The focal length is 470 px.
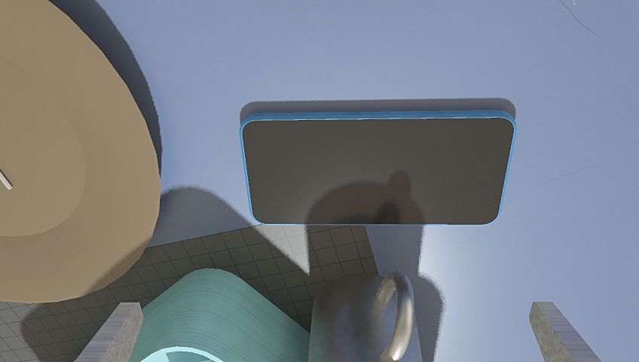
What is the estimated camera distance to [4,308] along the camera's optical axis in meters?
0.378

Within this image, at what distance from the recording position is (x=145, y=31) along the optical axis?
0.852 feet

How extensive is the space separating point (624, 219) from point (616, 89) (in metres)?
0.092

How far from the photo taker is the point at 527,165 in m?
0.289

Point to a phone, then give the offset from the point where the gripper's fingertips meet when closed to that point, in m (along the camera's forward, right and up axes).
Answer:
(377, 167), offset (0.153, 0.031, 0.044)

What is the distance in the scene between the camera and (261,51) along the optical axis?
26.2cm

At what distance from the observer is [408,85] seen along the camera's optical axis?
267 mm

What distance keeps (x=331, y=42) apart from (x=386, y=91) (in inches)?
1.63

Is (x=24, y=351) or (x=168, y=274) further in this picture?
(x=24, y=351)

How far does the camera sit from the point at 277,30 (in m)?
0.256

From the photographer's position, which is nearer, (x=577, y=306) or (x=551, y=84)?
(x=551, y=84)

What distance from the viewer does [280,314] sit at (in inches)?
14.15

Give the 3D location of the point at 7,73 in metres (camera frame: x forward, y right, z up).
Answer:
(0.272, -0.179, 0.062)

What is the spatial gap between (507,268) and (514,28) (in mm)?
165

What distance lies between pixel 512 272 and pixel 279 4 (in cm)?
23.6

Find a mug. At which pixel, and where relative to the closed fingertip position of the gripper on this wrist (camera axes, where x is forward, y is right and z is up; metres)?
(365, 320), offset (0.168, 0.025, -0.053)

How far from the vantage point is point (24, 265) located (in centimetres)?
33.9

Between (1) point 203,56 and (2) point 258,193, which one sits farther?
(2) point 258,193

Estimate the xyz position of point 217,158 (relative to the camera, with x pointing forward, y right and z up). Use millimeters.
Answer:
(298, -64, 14)
